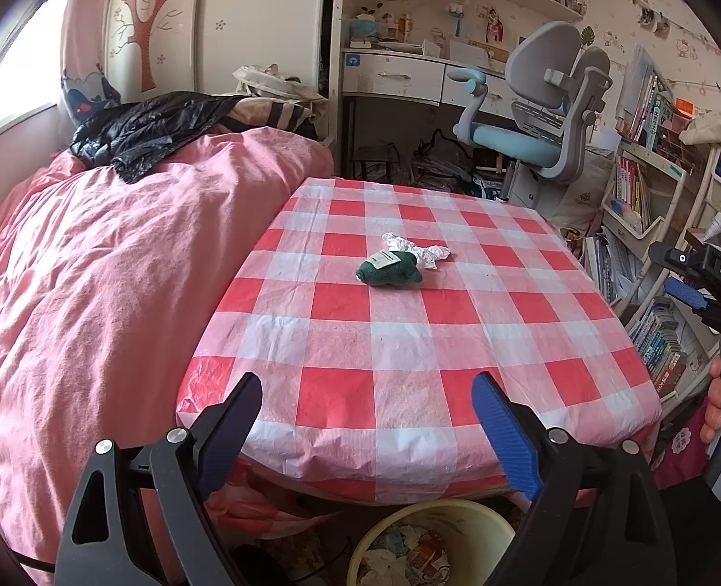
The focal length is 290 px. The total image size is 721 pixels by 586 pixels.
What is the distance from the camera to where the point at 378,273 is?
29.8 centimetres

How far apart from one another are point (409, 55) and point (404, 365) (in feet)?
3.985

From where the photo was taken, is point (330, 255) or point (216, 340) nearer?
point (216, 340)

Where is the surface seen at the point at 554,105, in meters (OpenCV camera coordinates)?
(0.554, -0.544, 0.566)

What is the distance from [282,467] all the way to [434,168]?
156.8cm

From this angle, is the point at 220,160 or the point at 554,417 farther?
the point at 220,160

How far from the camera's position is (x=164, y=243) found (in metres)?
0.276

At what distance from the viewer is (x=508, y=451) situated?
7.5cm

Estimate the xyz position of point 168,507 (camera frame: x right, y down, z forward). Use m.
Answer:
(-0.043, 0.048, 0.041)

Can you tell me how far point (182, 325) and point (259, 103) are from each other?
68.5 centimetres

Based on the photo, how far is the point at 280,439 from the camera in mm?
178

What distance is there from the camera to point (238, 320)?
0.842 feet

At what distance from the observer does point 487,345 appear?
0.256 meters

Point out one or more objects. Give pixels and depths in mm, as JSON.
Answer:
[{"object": "checked table", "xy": [414, 329], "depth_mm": 268}, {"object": "green plush", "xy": [390, 271], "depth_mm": 301}, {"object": "crumpled paper", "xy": [416, 249], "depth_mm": 351}]

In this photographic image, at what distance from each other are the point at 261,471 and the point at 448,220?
43.2 cm

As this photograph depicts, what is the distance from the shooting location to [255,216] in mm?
394

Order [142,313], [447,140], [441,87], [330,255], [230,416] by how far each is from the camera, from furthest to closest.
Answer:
[447,140] > [441,87] > [330,255] > [142,313] > [230,416]

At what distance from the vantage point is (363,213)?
0.446 metres
